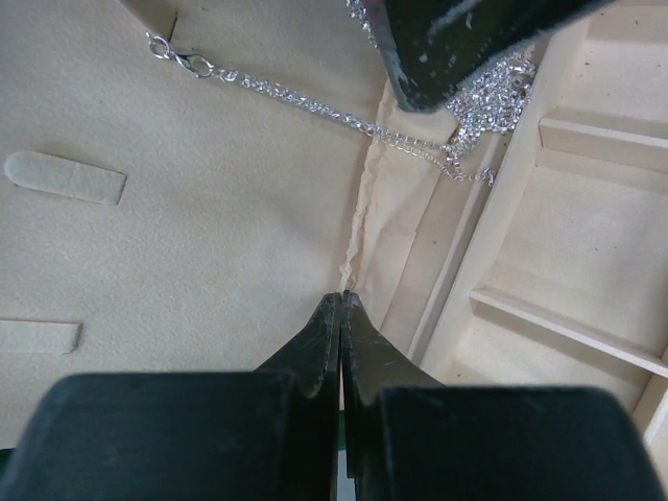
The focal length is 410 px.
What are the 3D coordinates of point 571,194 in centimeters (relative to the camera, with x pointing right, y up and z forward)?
(11.0, 2.7, 19.1)

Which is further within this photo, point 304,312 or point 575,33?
point 575,33

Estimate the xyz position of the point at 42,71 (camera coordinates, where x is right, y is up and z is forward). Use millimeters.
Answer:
(-60, 36, 81)

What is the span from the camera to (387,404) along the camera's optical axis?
0.033 meters

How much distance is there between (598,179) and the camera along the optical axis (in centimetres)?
18.6

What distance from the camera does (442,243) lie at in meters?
0.166

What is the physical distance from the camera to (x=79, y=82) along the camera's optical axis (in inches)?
3.34

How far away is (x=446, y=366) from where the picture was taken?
196 mm

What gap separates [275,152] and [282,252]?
3.2 cm

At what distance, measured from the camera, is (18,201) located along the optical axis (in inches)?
3.28

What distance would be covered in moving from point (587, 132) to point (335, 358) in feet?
0.546

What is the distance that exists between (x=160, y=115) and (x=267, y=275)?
0.056 meters

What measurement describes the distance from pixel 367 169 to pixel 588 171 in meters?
0.114

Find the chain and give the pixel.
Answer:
[303,101]

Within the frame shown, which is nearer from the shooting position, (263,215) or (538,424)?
(538,424)

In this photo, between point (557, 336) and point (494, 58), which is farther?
point (557, 336)

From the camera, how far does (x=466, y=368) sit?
0.209 meters

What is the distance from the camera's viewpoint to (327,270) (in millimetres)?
147
